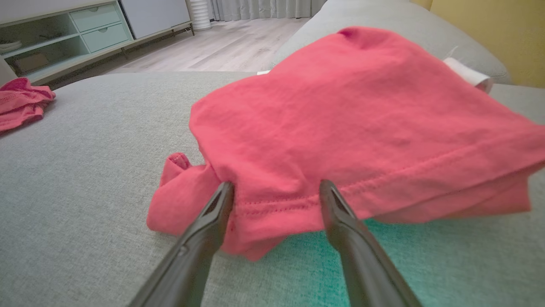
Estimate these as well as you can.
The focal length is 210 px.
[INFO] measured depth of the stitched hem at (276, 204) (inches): 4.0
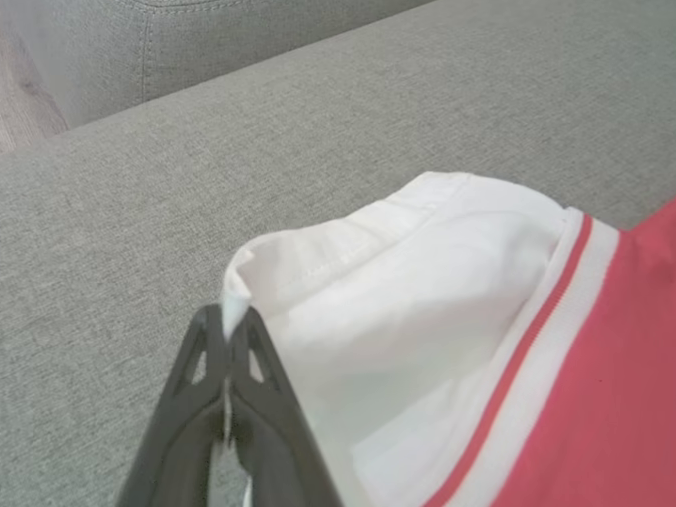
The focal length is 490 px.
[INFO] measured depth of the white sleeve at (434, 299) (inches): 6.0
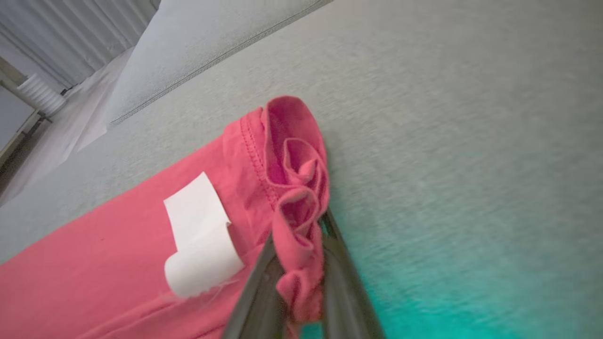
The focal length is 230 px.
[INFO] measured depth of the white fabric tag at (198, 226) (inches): 4.0
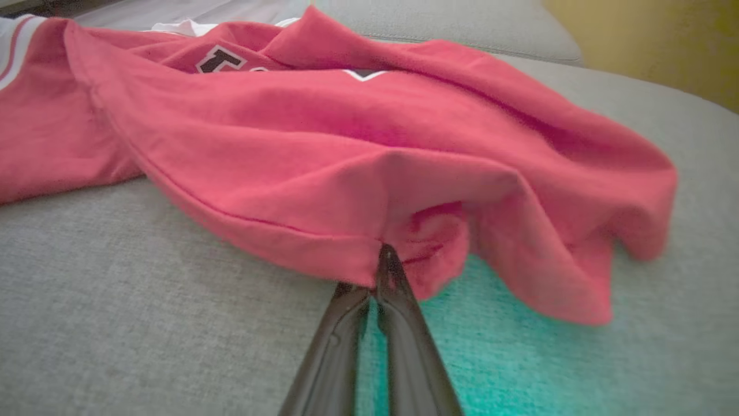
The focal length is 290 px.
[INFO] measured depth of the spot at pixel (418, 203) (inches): 3.6
